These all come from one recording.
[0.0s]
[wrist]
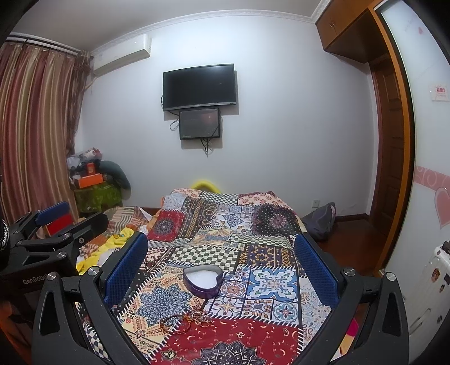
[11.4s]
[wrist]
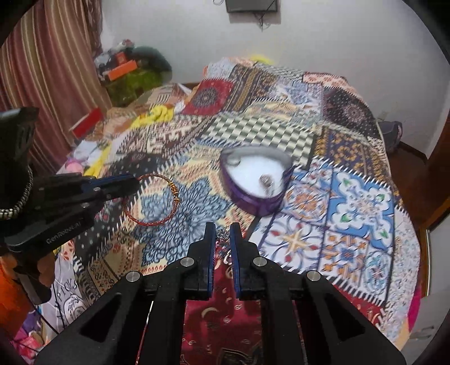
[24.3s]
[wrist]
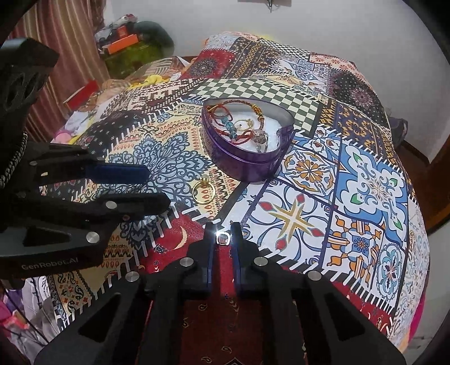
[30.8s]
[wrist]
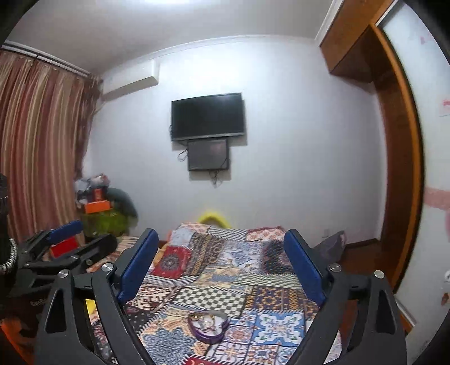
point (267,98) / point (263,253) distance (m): 1.44
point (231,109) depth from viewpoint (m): 1.54
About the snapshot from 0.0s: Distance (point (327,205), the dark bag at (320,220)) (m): 0.23
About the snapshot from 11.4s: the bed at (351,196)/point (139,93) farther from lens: point (139,93)
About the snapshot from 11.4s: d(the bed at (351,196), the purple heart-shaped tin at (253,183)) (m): 0.16
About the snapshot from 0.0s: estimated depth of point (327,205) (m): 1.54
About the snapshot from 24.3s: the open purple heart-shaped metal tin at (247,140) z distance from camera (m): 0.15
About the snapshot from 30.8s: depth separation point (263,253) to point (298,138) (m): 0.68
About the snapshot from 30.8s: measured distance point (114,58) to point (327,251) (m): 3.50
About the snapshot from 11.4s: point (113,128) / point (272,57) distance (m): 1.30
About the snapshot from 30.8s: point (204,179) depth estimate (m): 1.72
